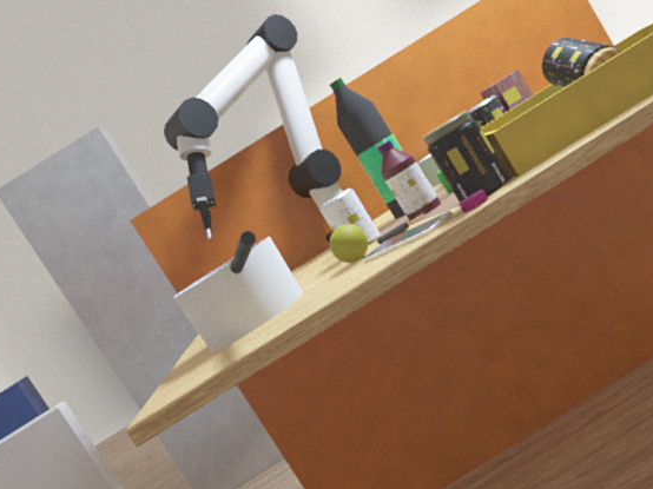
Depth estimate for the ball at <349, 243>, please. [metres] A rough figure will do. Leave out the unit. 1.2
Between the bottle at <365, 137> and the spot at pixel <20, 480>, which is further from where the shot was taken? spot at pixel <20, 480>
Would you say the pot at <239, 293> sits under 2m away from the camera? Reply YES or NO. YES.
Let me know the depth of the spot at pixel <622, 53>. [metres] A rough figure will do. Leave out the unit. 1.0
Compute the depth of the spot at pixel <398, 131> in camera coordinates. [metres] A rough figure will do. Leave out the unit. 1.7
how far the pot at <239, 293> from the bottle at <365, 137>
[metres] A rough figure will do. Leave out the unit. 0.5
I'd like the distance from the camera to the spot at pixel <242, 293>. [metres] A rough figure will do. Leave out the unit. 1.1
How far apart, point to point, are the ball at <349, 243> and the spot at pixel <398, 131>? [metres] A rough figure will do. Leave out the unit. 0.7
